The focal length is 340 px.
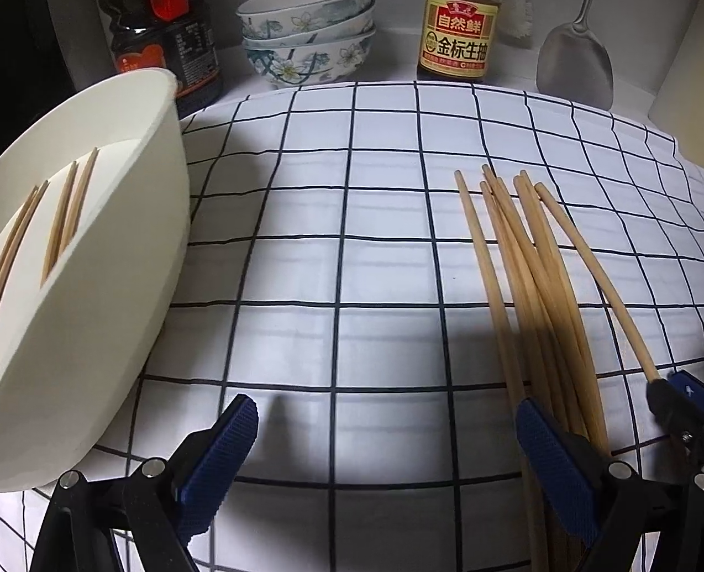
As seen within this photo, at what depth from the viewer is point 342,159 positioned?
0.688 ft

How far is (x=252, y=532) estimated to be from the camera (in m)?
0.10

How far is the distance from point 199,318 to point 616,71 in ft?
1.72

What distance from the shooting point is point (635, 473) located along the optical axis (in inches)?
2.02

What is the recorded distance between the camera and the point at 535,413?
0.09 metres

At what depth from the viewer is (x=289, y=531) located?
0.330 feet

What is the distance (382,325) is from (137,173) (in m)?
0.12

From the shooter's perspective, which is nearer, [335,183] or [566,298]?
[566,298]

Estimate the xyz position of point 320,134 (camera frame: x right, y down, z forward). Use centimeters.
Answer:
(-2.4, -10.6, 22.0)

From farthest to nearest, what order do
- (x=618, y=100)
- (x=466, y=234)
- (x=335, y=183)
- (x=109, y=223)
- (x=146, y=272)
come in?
(x=618, y=100), (x=335, y=183), (x=466, y=234), (x=146, y=272), (x=109, y=223)

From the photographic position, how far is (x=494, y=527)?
0.317ft

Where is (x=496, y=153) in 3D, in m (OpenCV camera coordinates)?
(0.100, -0.096, 0.212)

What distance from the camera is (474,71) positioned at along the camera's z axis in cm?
24.3

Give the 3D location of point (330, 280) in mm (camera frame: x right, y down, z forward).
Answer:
(-10, -3, 160)

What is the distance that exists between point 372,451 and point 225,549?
0.07 meters

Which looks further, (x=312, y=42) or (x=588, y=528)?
(x=312, y=42)

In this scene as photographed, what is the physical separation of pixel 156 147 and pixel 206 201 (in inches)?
3.54

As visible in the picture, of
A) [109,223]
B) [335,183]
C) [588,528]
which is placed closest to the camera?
[588,528]

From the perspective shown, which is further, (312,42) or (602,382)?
(312,42)

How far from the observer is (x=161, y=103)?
11.6 centimetres

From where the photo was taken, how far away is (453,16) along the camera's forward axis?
0.663ft

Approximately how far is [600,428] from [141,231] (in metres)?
0.20

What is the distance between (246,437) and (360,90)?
0.24 meters
